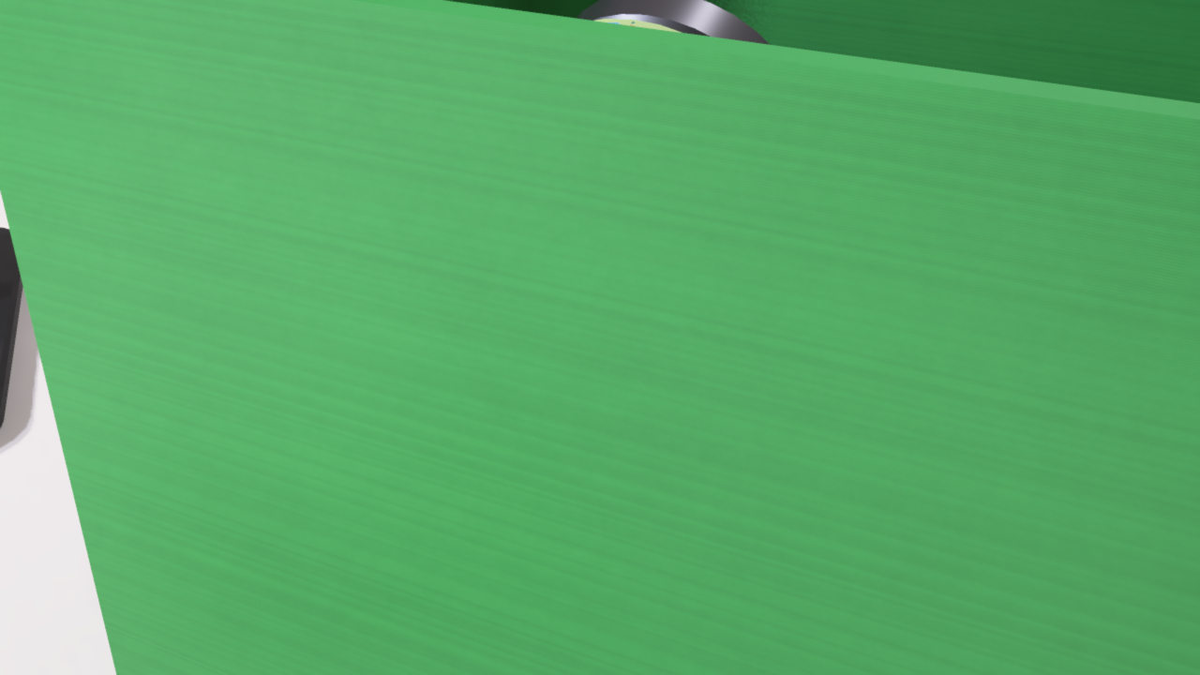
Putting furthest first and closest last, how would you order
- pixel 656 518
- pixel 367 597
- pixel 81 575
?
pixel 81 575, pixel 367 597, pixel 656 518

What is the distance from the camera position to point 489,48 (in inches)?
5.94

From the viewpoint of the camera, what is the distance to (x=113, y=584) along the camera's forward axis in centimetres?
24.7

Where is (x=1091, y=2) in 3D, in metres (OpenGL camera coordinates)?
(0.127, 0.087, -0.293)

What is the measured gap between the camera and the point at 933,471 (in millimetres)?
151

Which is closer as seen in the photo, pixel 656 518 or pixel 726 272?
pixel 726 272

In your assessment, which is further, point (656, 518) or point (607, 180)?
point (656, 518)

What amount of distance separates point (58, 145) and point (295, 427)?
63 millimetres

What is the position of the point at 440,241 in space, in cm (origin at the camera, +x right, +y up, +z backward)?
(-2.4, 1.4, -16.9)

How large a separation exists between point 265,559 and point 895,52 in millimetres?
217

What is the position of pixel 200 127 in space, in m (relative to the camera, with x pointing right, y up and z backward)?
(-0.063, 0.033, -0.179)

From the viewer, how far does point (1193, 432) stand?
5.28 inches

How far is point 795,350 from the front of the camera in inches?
5.96

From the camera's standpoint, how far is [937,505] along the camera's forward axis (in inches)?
6.02

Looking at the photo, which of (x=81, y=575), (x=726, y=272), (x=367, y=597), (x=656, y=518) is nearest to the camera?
(x=726, y=272)

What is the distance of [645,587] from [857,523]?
0.128 ft

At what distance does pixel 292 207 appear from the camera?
0.178m

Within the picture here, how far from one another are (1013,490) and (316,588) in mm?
132

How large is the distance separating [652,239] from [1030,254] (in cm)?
4.8

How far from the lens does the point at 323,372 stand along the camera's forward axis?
19.1 cm

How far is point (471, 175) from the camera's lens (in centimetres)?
16.1

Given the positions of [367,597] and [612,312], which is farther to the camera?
[367,597]
